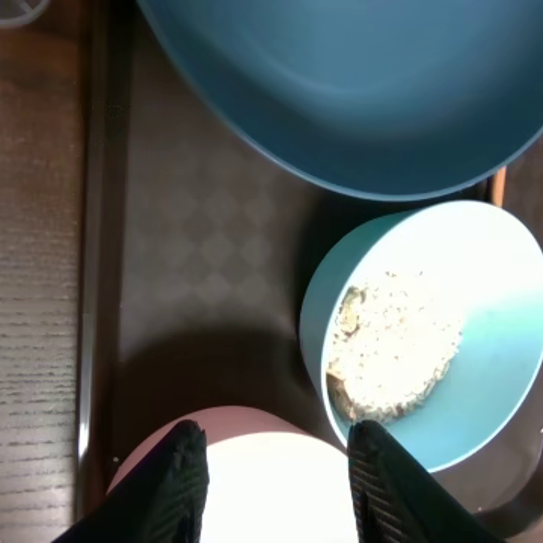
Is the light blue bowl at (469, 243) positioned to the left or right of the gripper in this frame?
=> Right
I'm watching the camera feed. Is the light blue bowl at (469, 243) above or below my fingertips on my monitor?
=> Above
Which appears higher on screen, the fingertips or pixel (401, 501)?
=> The fingertips
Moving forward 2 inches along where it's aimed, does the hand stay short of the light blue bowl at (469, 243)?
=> Yes
